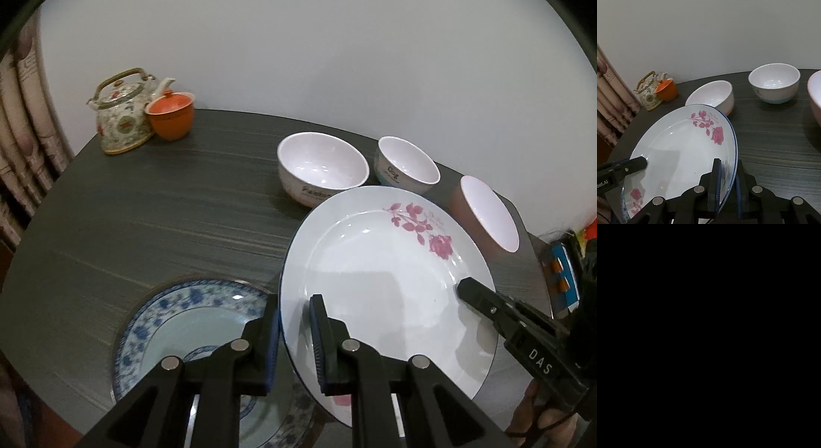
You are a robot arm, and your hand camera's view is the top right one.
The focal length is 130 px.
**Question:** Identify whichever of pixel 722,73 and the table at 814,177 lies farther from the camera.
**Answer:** Pixel 722,73.

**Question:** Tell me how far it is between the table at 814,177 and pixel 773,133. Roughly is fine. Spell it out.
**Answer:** Eleven centimetres.

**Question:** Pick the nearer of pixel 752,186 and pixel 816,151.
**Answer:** Pixel 752,186.

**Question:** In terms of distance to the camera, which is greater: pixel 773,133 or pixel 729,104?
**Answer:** Pixel 729,104.

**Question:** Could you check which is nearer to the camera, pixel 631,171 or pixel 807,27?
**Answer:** Pixel 631,171.

